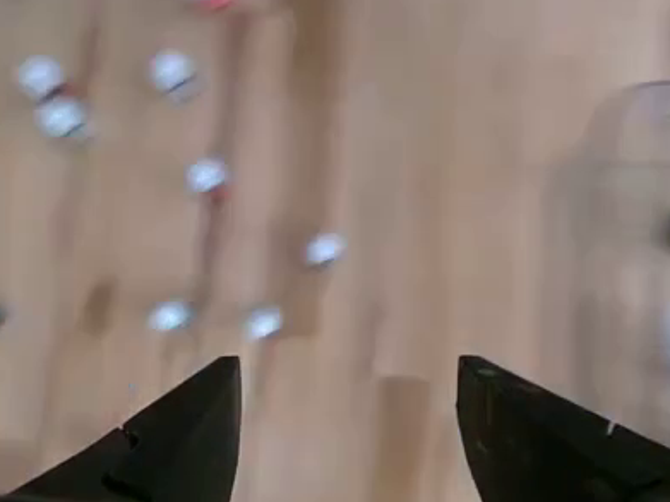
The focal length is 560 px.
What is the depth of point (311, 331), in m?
0.39
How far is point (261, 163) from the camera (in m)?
0.39
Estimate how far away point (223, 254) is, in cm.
39.0
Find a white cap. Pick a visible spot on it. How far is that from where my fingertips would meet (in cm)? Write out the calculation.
Where the fingertips would meet: pixel (358, 380), depth ≈ 10.9 cm
White cap: pixel (40, 74), depth ≈ 36.0 cm
Ahead = object depth - fingertip depth = 36.0 - 10.9 = 25.1 cm
Right of the fingertips ≈ -18.1 cm
Down from the fingertips ≈ -15.5 cm
Total distance = sqrt(ahead^2 + right^2 + down^2) = sqrt(25.1^2 + (-18.1)^2 + (-15.5)^2) = 34.6 cm
